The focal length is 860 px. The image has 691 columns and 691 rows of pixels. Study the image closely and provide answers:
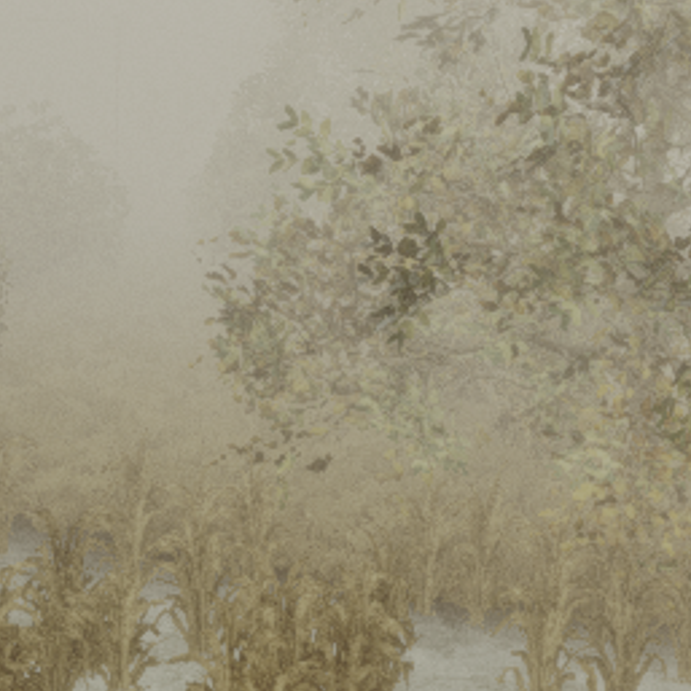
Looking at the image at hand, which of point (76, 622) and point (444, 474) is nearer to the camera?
point (76, 622)

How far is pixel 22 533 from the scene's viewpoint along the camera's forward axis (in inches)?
471

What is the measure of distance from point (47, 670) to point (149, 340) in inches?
540

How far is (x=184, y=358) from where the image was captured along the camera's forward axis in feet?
65.0

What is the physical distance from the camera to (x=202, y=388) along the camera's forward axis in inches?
720

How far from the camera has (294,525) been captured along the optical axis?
36.8 ft

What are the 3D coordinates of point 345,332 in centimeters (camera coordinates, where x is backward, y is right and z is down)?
(-1049, 8, -15)

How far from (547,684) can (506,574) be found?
1.89m

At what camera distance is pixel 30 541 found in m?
11.8

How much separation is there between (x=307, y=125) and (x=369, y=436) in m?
8.17

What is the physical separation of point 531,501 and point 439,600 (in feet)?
9.35

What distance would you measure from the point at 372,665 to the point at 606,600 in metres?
2.47

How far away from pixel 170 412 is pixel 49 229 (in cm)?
1449

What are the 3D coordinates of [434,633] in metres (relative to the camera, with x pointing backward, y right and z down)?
(-9.60, 1.06, 3.23)

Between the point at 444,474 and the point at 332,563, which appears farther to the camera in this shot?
the point at 444,474

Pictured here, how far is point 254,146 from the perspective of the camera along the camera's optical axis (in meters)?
26.4

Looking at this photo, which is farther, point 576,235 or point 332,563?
point 332,563

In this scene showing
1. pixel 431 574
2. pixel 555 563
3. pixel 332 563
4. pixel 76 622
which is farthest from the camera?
pixel 332 563

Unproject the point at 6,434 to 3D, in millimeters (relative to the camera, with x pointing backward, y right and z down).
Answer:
(-15610, -5516, 1509)

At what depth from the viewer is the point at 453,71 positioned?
11904 mm

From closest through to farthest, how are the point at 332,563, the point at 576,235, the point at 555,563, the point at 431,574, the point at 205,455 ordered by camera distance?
the point at 576,235 → the point at 555,563 → the point at 431,574 → the point at 332,563 → the point at 205,455

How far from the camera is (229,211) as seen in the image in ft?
88.6

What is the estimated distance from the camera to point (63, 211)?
28977 millimetres
